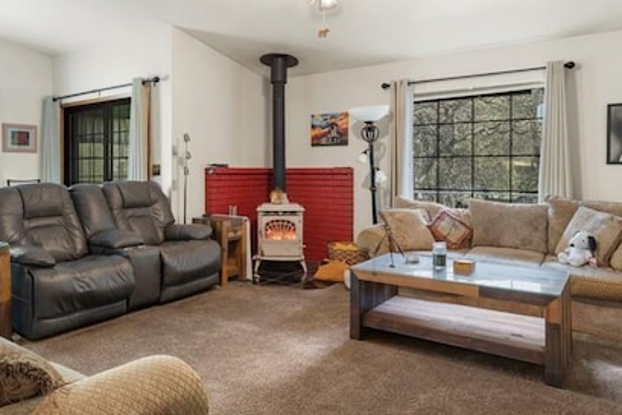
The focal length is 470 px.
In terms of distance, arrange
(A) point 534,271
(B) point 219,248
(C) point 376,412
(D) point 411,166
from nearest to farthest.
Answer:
(C) point 376,412 → (A) point 534,271 → (B) point 219,248 → (D) point 411,166

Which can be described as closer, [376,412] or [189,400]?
[189,400]

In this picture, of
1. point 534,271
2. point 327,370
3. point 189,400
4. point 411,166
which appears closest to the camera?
point 189,400

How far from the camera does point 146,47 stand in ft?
16.1

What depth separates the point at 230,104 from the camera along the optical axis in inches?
214

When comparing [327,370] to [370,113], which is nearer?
[327,370]

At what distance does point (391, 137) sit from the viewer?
5267mm

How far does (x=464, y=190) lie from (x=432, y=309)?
2209 millimetres

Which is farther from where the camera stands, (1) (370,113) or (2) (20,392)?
(1) (370,113)

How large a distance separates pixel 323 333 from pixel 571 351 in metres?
1.44

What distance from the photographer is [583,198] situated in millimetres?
4641

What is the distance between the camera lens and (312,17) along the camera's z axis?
14.1 ft

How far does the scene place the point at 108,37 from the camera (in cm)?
514

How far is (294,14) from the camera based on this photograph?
4.23 meters

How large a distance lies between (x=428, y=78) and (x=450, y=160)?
3.02 feet

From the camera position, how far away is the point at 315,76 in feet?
19.0

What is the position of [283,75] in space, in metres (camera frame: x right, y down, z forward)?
(-0.33, -1.53, 5.31)

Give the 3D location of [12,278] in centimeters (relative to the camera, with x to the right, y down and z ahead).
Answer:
(-204, 49, 298)

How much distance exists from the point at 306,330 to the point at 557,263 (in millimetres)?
2018

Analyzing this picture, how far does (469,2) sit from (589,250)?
212 centimetres

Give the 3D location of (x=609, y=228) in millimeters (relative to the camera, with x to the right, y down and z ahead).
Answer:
(2178, 141, 3853)

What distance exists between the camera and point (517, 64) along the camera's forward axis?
4.78 m

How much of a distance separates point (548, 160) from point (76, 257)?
4.22 meters
